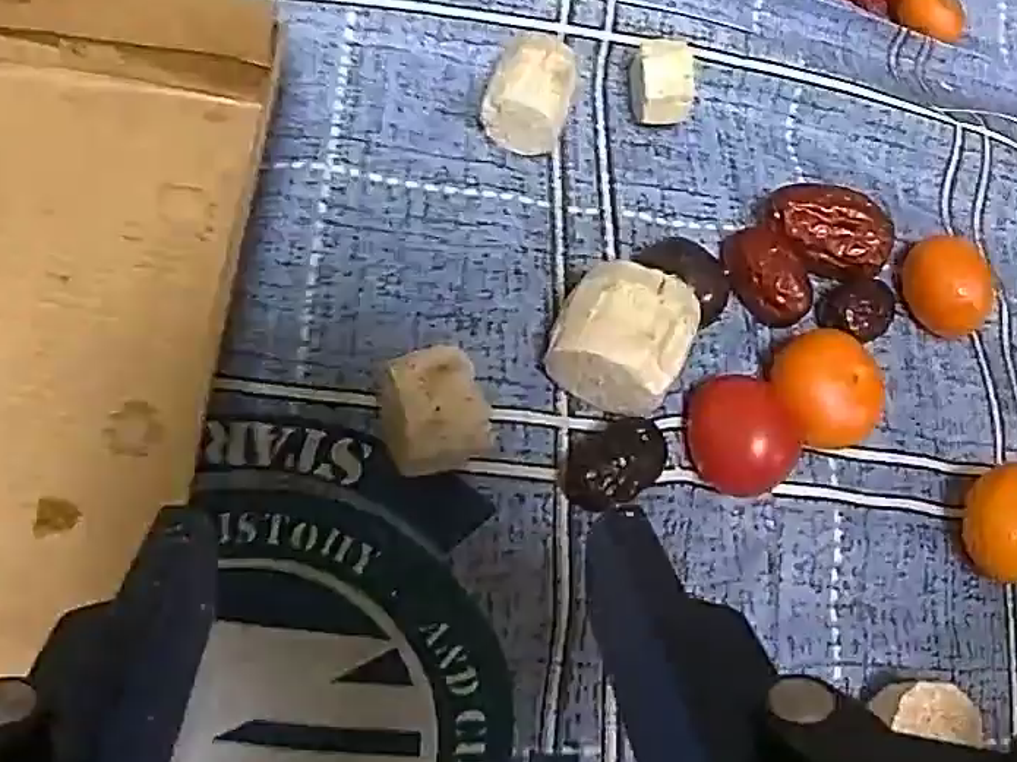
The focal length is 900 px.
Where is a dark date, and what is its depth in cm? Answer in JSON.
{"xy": [758, 259], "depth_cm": 24.5}
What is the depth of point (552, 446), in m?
0.22
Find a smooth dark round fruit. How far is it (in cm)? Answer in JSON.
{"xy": [612, 464], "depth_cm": 21.5}
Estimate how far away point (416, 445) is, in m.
0.20
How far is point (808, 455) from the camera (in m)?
0.23
